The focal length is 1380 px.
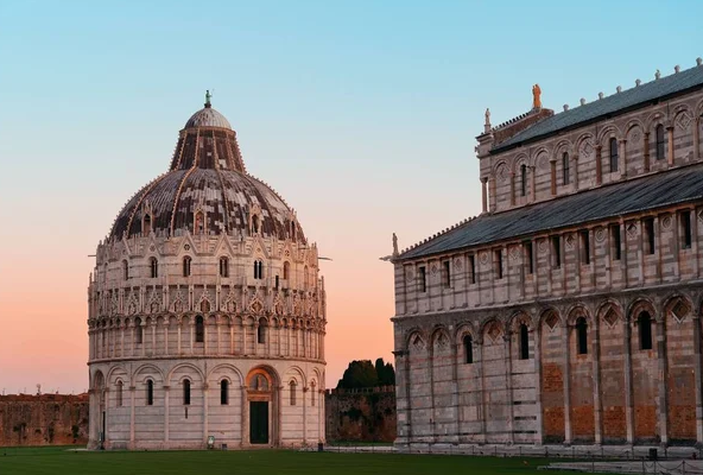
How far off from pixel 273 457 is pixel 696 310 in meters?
26.4

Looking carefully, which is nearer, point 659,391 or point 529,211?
point 659,391

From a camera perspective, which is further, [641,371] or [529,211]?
[529,211]

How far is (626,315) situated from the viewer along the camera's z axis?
211 ft

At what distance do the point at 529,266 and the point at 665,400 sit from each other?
1207 centimetres

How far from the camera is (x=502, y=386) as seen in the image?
7289 centimetres

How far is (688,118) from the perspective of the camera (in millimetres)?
69657

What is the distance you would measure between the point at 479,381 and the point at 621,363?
37.3 feet

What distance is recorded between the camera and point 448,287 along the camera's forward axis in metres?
77.5

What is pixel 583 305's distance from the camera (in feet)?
220

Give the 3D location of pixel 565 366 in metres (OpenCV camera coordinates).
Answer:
(10.56, 6.35, 68.08)

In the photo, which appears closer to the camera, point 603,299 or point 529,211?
point 603,299

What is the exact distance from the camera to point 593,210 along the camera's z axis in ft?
226

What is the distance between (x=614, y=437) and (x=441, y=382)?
14.5m

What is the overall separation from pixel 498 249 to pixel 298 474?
25044 mm

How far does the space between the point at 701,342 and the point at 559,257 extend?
1063cm

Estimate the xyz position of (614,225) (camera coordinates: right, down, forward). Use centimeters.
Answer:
(1248, -59, 6558)

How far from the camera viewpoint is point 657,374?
6283cm

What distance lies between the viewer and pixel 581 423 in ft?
221

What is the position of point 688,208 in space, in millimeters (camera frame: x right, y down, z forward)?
(14975, -1294, 61495)

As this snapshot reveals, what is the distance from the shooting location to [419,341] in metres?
79.3
